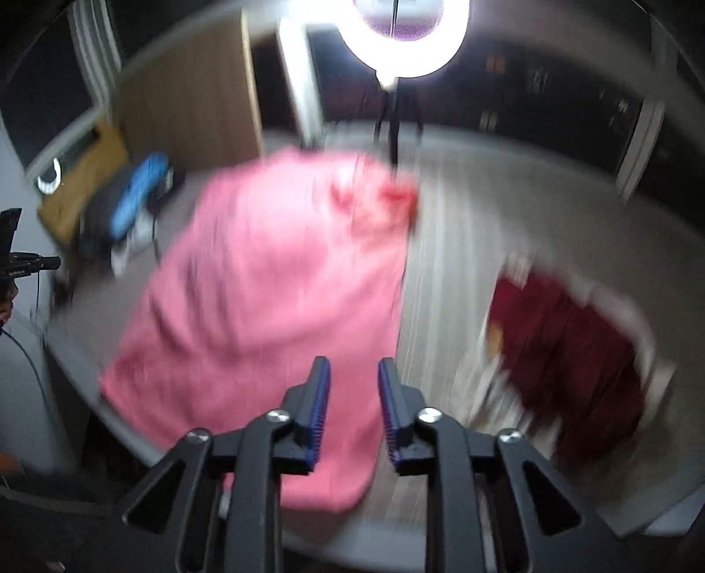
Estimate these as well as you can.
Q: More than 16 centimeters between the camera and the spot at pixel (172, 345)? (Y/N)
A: Y
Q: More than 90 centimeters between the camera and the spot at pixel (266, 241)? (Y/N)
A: N
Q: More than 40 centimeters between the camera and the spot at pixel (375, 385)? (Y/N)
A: N
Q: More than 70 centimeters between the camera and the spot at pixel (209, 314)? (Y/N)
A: N
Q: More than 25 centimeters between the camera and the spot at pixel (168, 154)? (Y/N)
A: Y
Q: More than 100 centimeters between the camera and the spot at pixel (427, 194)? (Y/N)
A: N
